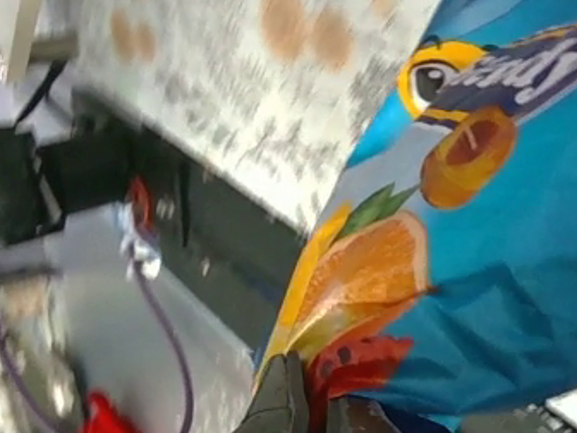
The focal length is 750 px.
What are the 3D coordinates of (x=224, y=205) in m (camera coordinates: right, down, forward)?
(-0.043, -0.007, 0.504)

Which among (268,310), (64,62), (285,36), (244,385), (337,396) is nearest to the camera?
(337,396)

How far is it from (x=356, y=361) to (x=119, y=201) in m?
0.509

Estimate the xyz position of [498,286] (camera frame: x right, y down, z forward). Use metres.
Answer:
(0.034, 0.011, 0.117)

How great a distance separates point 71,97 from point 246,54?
312 millimetres

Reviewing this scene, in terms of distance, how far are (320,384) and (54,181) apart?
19.08 inches

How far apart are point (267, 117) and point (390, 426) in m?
0.347

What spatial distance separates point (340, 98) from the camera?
371mm

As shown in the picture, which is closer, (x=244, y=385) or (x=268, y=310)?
(x=268, y=310)

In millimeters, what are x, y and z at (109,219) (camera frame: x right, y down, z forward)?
(-169, 4, 713)

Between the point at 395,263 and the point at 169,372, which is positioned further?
the point at 169,372

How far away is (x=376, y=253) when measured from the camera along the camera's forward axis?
13.5 centimetres

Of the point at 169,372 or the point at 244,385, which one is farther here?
the point at 169,372

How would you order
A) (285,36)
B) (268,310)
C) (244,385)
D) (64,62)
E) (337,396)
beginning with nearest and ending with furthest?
(337,396) < (285,36) < (268,310) < (244,385) < (64,62)

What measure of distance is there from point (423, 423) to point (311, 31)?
0.289 meters

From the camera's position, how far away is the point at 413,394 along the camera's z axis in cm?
11.6

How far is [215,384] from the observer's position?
606mm

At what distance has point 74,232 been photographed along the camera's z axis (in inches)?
32.36

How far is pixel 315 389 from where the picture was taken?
116mm

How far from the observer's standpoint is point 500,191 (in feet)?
0.415

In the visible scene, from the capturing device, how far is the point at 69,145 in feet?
1.906

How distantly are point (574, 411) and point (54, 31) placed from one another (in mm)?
569

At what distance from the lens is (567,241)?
118mm
